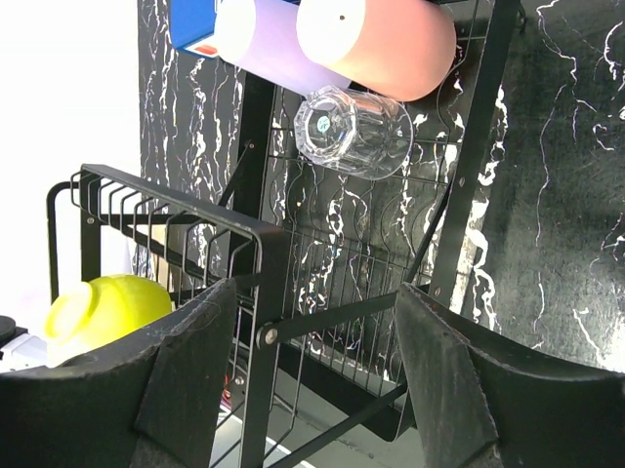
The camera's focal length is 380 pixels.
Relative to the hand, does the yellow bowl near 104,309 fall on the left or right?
From what I can see, left.

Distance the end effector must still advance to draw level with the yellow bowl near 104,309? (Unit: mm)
Approximately 71 mm.

